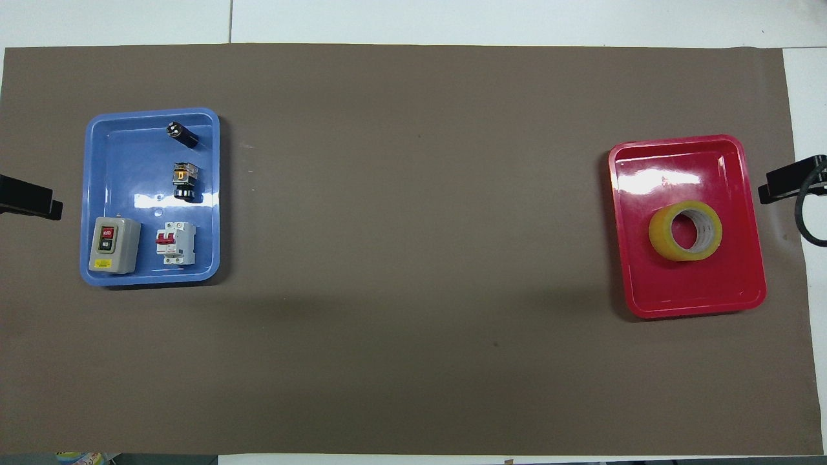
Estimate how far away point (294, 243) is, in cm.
85.4
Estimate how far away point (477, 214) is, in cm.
85.9
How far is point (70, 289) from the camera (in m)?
0.846
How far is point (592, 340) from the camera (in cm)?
83.7
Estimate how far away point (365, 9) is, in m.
0.914
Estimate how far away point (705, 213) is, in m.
0.812
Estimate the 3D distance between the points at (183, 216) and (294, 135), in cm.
26.3
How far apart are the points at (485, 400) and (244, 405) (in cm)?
44.5
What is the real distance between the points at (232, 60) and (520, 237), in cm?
67.2
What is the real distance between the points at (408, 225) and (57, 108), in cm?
74.5
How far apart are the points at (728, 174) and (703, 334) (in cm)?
31.2
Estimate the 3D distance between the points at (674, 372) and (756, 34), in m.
0.705
